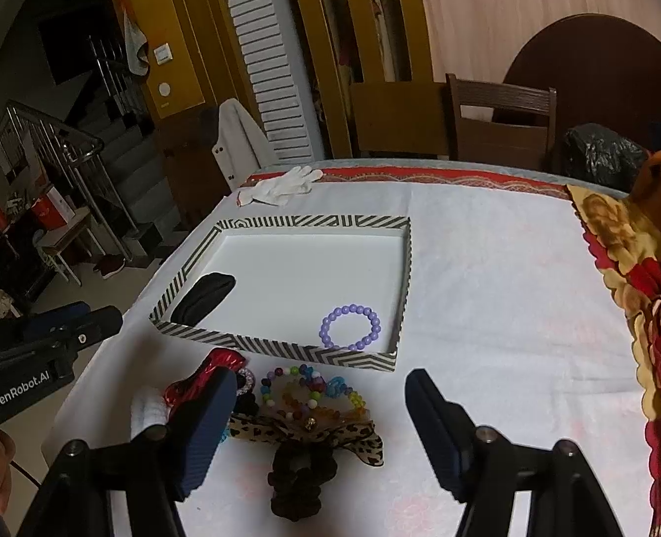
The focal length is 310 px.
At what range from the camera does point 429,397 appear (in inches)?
3.56

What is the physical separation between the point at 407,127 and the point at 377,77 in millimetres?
218

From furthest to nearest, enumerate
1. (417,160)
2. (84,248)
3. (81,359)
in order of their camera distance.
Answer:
(84,248) → (81,359) → (417,160)

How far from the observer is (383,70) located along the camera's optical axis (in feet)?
2.955

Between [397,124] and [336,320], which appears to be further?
[397,124]

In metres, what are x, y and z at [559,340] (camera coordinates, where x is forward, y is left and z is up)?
(0.272, -0.269, -0.077)

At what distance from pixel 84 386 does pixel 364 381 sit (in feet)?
1.397

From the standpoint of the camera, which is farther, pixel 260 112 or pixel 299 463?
pixel 260 112

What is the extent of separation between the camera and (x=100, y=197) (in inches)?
72.56

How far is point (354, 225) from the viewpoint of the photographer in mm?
453

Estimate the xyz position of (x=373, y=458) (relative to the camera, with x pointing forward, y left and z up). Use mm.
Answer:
(209, -37, -152)

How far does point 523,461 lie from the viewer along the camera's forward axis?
0.060 m

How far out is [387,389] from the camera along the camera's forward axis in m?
0.279

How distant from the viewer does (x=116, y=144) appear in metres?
2.425

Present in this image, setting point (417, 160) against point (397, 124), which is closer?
point (417, 160)

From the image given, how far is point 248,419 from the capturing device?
239 mm

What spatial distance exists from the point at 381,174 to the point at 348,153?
0.622 m

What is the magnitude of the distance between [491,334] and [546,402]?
0.103 meters

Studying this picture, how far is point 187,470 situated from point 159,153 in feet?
4.465

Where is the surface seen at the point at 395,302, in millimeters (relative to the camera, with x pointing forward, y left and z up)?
(357, -78, -40)

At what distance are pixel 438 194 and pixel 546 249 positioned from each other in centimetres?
22.3

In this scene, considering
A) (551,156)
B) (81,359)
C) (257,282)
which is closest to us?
(257,282)

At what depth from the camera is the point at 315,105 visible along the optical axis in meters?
1.206
